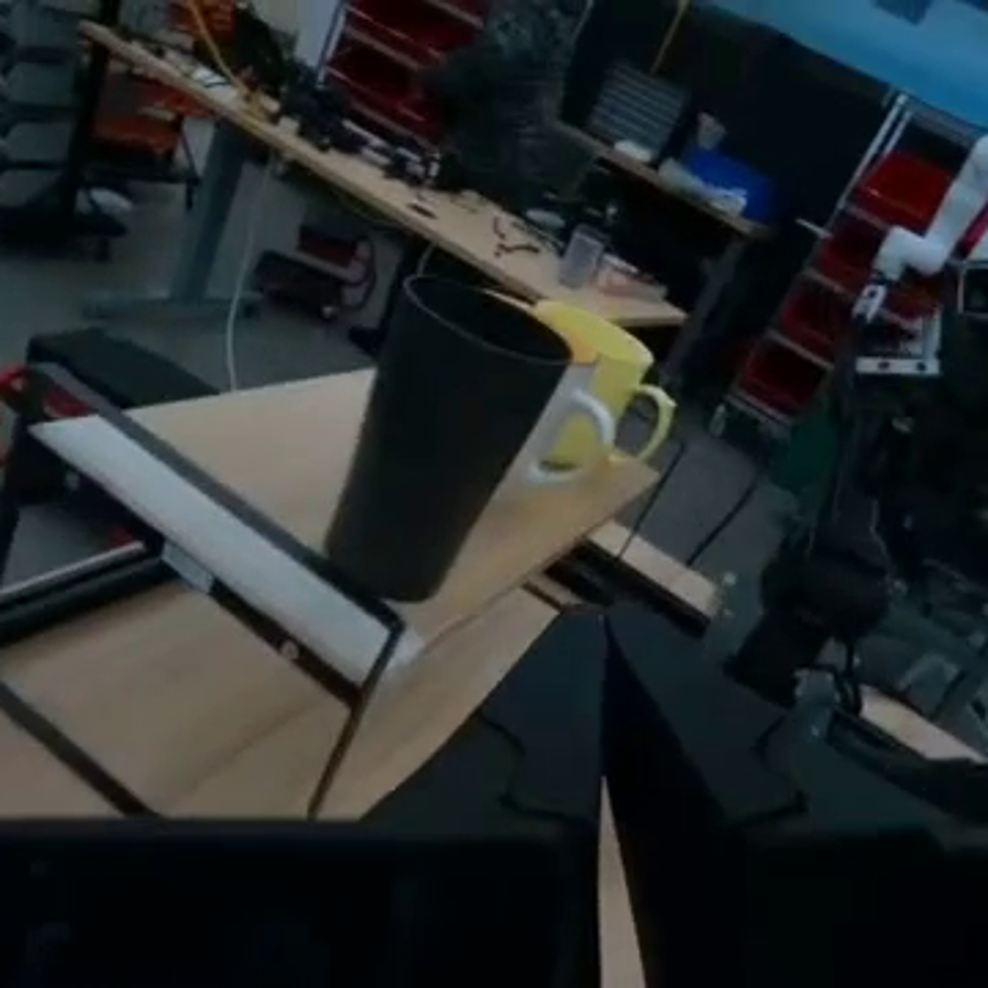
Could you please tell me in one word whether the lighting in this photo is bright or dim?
Dim
What is the real-world size of the black cup located at (445, 437) at its longest in cm? Roughly is fine.
about 14 cm
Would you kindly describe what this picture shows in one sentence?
A tilted view of a cluttered workshop shows several cups, including a tall black one and a yellow mug, on a light wooden surface, with dark gripper jaws in the foreground and workbenches and red bins behind.
Give me the width of the black cup located at (445, 437), please. (in cm) Roughly is fine.
about 6 cm
Tell me the distance from the viewpoint to the black cup located at (445, 437). (in cm) Roughly is fine.
about 36 cm
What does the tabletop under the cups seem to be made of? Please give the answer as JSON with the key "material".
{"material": "wood"}
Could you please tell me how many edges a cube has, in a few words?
It has twelve edges.
